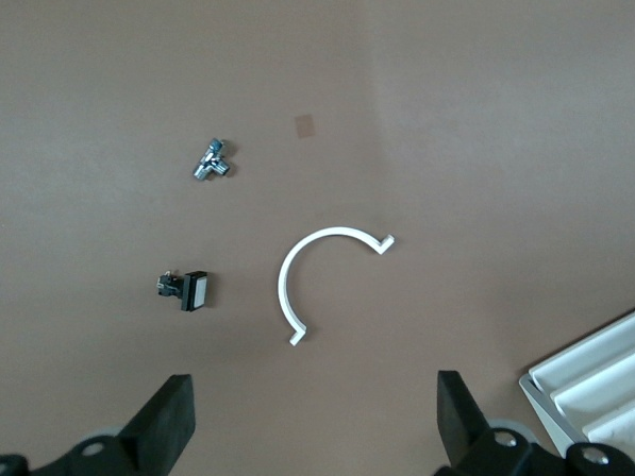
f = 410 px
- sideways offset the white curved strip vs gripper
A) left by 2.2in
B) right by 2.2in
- B)
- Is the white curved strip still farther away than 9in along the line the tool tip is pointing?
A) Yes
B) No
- A)
